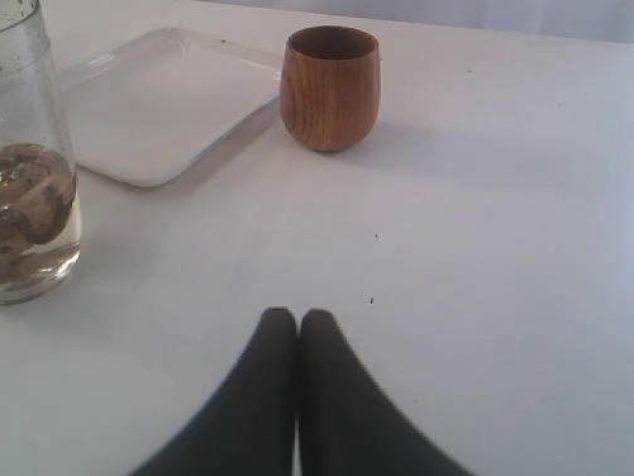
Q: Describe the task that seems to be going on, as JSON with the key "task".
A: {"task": "handling items on a tabletop with a gripper"}
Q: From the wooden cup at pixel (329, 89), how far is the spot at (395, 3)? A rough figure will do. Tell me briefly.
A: I'd say 36 cm.
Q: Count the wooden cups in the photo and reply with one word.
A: One
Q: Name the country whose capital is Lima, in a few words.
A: It is Peru.
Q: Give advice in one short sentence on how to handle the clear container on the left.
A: Keep it upright and grip it gently so the contents don't spill.
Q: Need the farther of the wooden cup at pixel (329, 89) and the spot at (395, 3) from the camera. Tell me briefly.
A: The spot at (395, 3) is more distant.
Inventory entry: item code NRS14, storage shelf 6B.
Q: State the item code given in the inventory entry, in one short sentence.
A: The item code is NRS14.
